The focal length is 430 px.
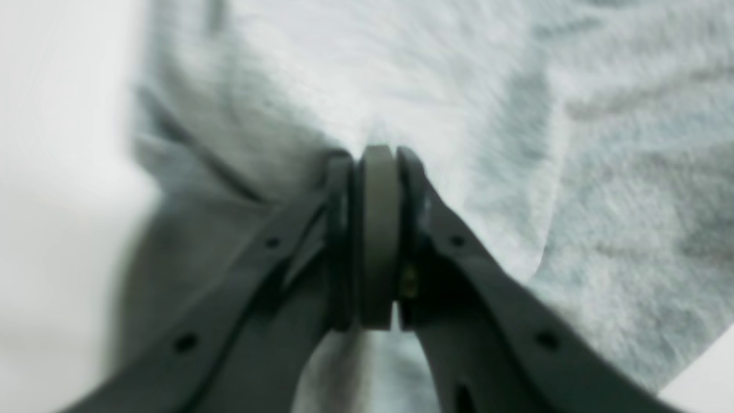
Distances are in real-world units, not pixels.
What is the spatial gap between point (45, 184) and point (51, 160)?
1.5 cm

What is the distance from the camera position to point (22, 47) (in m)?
0.265

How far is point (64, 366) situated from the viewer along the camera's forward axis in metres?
0.249

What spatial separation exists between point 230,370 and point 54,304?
0.837 feet

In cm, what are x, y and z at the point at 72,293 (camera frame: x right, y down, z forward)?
(-17.2, 5.1, 25.2)

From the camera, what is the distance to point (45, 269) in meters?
0.258

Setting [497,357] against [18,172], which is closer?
[497,357]

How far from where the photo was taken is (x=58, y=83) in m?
0.259

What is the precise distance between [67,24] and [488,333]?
0.306 metres

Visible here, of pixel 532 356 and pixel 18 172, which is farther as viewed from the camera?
pixel 18 172

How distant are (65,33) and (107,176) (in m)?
0.094

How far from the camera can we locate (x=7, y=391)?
0.839 ft

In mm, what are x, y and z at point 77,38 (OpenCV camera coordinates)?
(-174, -101, 257)

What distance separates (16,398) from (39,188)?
0.410ft

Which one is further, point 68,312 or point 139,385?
point 68,312

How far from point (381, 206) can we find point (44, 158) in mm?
259

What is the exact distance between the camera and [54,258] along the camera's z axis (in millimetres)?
257

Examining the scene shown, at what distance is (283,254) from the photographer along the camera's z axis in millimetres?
81

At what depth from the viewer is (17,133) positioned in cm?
26.5

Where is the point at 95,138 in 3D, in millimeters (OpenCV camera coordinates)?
(-160, -40, 253)

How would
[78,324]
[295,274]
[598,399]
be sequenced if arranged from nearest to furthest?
[598,399] < [295,274] < [78,324]

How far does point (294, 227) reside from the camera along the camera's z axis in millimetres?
90

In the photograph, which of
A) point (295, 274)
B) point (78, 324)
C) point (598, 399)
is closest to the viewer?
point (598, 399)
